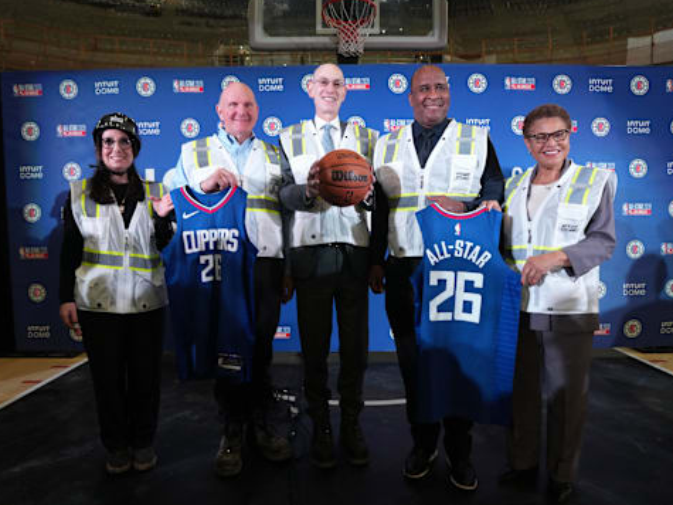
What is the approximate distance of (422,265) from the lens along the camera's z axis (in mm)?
2198

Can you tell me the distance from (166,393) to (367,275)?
2.14 meters

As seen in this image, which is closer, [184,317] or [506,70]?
[184,317]

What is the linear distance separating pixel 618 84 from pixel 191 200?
419cm

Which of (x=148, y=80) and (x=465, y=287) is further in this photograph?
(x=148, y=80)

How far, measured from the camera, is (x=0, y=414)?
10.8ft

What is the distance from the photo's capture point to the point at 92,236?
2.31m

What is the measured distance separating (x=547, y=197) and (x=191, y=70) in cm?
358

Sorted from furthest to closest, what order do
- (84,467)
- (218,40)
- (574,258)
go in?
(218,40), (84,467), (574,258)

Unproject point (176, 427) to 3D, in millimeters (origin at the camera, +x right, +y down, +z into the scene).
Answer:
(-1029, 1123, 3083)

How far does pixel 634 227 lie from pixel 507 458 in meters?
3.21

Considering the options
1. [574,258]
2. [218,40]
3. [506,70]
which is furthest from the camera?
[218,40]

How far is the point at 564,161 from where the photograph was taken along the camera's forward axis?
86.4 inches

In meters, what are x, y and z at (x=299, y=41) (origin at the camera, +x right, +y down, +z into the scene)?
(-0.40, -2.28, 5.22)

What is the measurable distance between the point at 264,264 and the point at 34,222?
3.33 m

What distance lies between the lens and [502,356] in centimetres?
217

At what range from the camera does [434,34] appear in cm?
532

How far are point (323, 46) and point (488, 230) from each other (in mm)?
3981

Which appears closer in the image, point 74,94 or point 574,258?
point 574,258

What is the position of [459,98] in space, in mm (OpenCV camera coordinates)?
(1137, -1420, 4474)

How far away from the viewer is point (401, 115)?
14.7ft

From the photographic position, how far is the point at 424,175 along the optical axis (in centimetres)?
233

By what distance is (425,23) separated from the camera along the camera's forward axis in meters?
5.86
